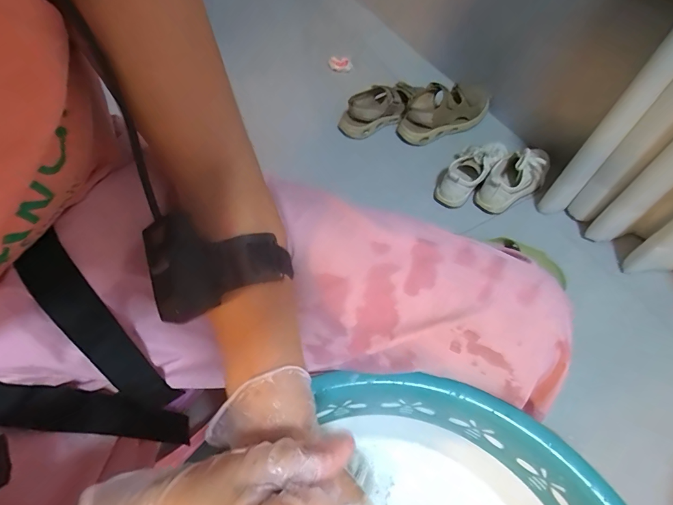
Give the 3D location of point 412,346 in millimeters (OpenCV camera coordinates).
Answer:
(54, 66, 259)

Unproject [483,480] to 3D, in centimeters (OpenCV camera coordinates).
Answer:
(13.7, 21.2, 34.1)

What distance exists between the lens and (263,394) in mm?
230

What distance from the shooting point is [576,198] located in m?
0.830

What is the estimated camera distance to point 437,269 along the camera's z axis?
257mm

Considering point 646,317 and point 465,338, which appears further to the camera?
point 646,317

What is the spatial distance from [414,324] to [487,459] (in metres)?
0.193

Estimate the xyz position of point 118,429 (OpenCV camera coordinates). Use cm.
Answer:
(-20.1, 16.3, 33.7)

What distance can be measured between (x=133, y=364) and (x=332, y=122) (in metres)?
1.280

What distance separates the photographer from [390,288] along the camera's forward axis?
0.262 metres

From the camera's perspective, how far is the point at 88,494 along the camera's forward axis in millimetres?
186

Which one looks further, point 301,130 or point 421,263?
point 301,130

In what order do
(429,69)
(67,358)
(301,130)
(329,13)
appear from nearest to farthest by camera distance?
(67,358) < (429,69) < (329,13) < (301,130)

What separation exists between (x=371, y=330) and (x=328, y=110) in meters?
1.300

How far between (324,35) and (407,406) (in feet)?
4.729

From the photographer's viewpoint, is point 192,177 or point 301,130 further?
point 301,130

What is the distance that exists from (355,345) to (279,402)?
0.071 m

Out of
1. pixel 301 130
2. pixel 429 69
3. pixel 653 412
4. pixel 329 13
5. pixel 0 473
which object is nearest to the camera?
pixel 0 473

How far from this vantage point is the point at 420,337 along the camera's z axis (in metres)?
0.251

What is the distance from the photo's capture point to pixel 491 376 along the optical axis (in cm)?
24.9

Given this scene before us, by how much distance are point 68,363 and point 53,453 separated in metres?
0.076

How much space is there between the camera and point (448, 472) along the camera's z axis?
34.4 cm

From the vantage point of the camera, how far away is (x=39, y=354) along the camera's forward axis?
262 mm
